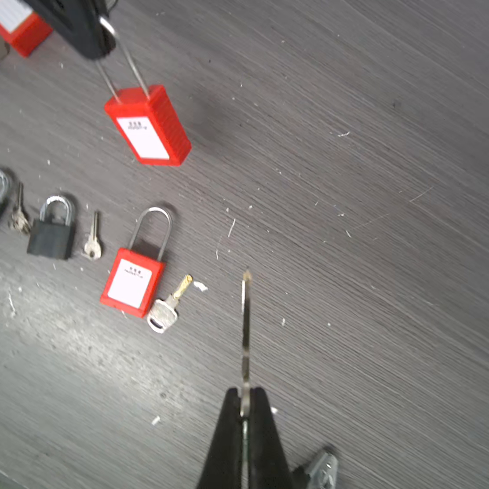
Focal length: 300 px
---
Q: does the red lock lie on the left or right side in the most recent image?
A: left
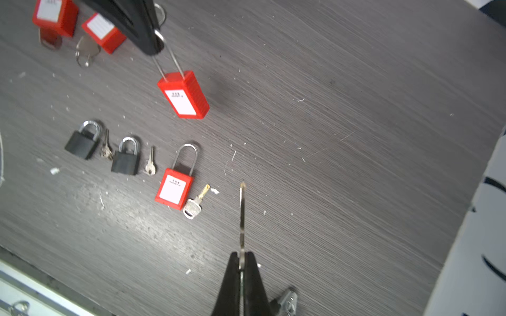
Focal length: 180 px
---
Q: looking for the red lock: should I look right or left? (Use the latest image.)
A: left
